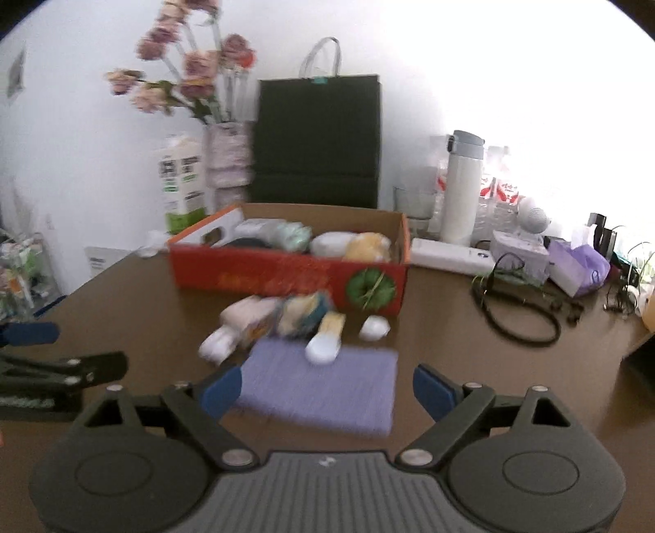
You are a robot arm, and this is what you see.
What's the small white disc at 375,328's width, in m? 0.029 meters
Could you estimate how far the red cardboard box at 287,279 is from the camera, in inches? 14.5 inches
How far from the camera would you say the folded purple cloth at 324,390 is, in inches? 10.3 inches
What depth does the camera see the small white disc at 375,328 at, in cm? 33.1 centimeters
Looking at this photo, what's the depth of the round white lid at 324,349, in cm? 29.4 centimeters
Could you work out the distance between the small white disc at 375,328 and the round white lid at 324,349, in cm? 6.9 centimeters
